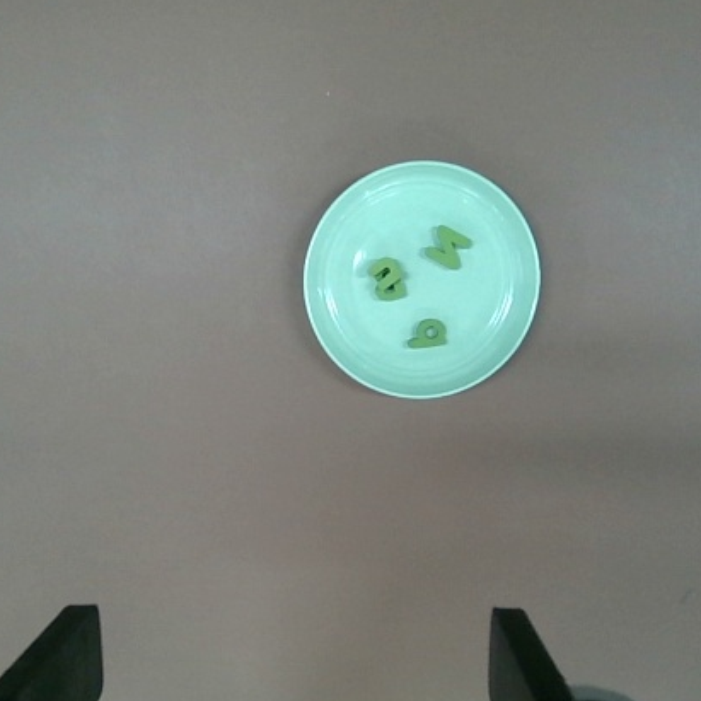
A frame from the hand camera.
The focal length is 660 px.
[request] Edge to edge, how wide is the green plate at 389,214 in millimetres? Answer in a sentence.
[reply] It's about 199mm across.
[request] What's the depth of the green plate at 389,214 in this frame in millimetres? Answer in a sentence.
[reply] It's 570mm away.
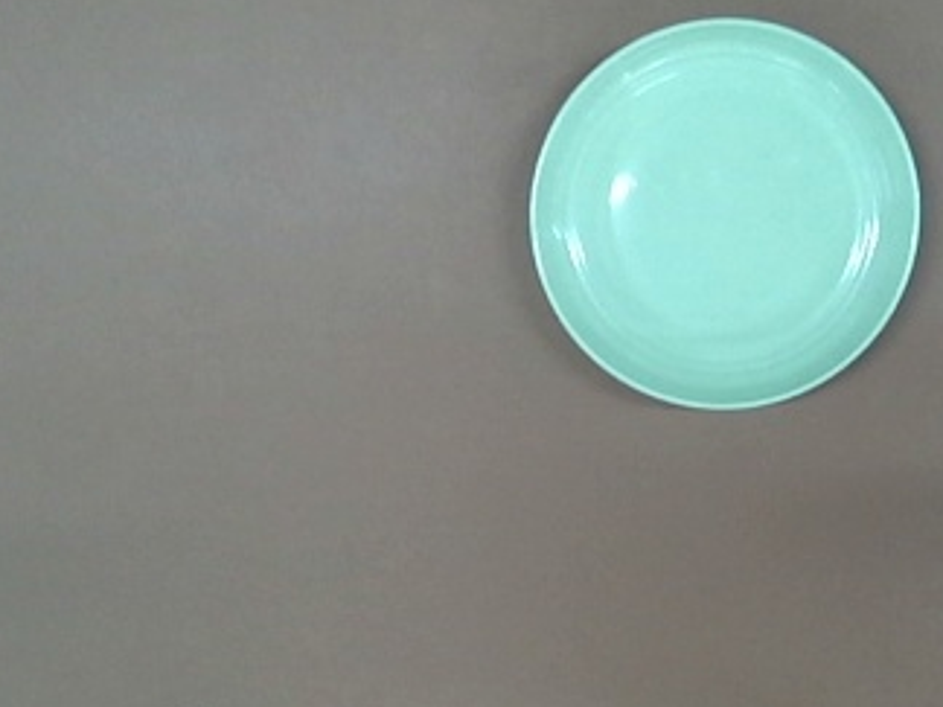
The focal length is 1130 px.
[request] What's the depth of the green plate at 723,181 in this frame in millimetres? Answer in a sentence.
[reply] It's 597mm away.
